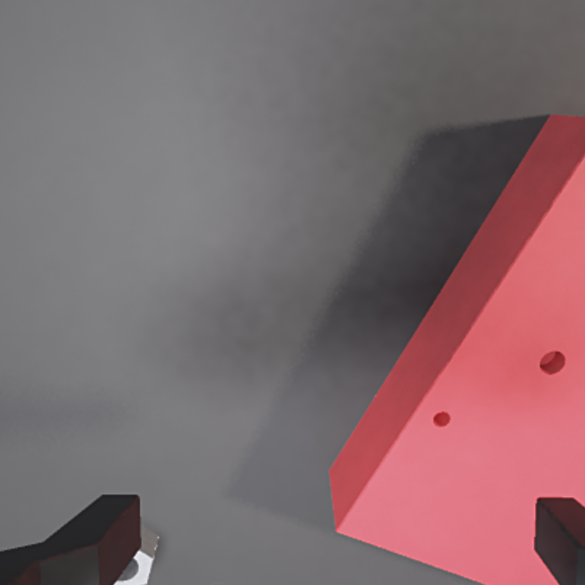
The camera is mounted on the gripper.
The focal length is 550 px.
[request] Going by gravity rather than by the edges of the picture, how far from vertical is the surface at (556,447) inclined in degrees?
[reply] 90 deg
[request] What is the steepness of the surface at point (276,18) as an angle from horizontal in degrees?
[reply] 0 deg
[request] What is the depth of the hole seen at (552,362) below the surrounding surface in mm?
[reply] 8 millimetres
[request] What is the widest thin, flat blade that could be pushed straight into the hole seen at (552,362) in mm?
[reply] 9 millimetres
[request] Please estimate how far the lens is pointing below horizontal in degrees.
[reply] 71 deg
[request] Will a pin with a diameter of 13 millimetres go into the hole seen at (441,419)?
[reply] no
